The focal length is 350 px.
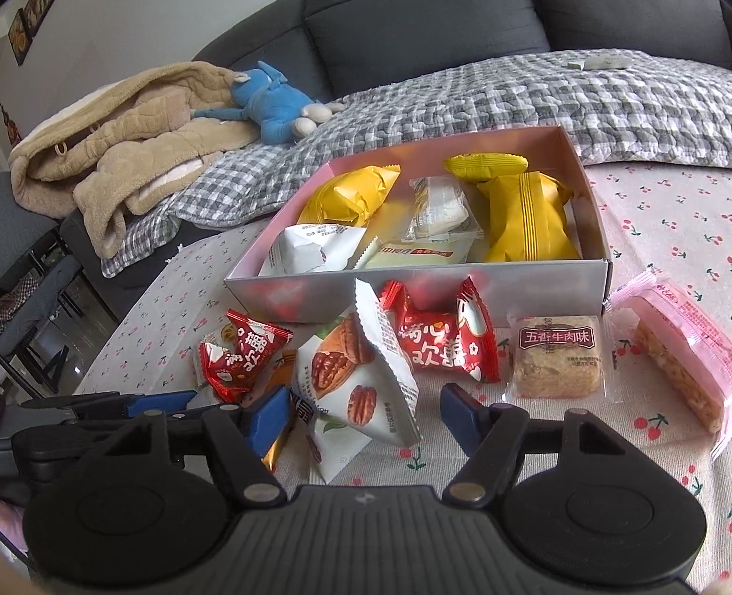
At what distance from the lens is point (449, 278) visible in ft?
0.55

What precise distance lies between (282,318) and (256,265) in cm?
5.6

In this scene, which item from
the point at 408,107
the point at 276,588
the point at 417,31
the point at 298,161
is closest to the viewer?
the point at 276,588

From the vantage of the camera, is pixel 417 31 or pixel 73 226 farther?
pixel 73 226

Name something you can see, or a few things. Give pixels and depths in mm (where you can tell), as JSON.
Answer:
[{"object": "meat-floss square", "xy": [557, 361], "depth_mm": 130}, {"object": "white pecan packet", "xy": [353, 385], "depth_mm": 130}, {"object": "red candy packet", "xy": [442, 342], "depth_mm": 154}, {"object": "pink bar", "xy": [681, 361]}, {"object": "beige coat", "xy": [123, 145], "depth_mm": 653}, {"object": "open box", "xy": [414, 291], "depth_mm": 179}]

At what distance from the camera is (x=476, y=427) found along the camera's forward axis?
92 mm

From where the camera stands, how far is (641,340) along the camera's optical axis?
0.13 meters

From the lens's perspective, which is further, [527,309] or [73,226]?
[73,226]

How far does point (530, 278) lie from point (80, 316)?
267.3cm

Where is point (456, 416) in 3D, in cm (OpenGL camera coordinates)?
(3.0, -3.9, -10.8)

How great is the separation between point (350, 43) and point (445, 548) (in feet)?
3.04

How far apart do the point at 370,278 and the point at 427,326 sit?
0.145 ft

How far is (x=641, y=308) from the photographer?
0.405 feet

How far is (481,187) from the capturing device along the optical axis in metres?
0.24

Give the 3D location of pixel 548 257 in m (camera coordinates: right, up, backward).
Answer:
(0.095, 0.021, -0.163)

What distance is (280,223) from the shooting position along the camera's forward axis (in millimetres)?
302

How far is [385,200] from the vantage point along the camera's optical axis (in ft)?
1.10

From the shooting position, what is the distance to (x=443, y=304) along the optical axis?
17.6cm
